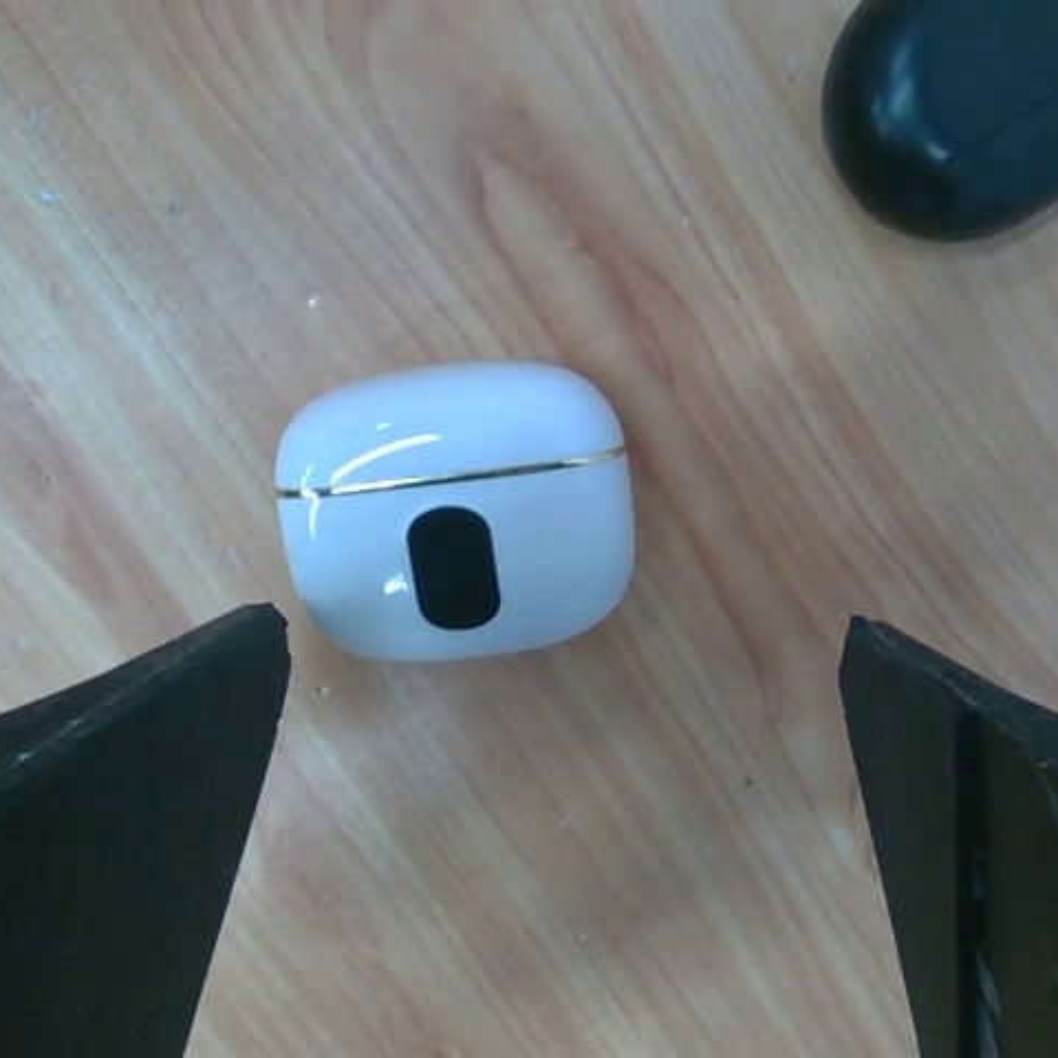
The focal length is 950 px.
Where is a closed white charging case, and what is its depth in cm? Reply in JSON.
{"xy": [455, 512], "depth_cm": 13.5}
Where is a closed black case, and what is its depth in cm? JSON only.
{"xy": [1039, 89], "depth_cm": 12.6}
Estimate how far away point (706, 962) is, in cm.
17.9
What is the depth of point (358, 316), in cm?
15.3
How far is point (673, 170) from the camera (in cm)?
14.9
